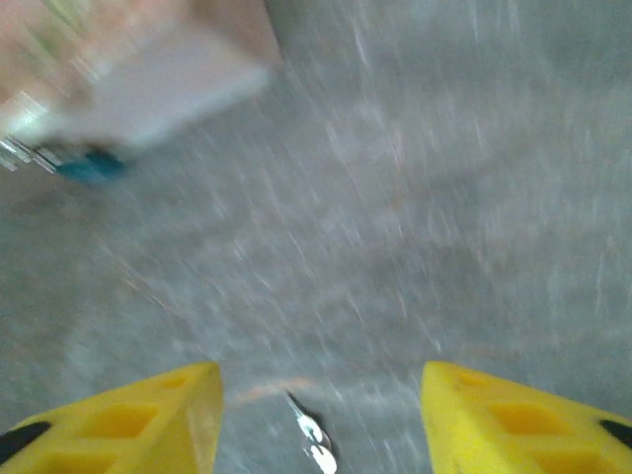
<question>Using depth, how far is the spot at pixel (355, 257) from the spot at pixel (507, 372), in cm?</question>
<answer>Roughly 9.3 cm in a straight line.</answer>
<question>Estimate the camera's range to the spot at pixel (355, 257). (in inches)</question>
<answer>8.0 in or so.</answer>
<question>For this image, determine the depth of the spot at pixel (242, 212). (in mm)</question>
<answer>About 223 mm.</answer>
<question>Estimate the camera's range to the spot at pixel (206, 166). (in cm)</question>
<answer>Around 22.7 cm.</answer>
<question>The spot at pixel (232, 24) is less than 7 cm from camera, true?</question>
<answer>no</answer>
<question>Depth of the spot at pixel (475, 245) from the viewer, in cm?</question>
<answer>About 18.5 cm.</answer>
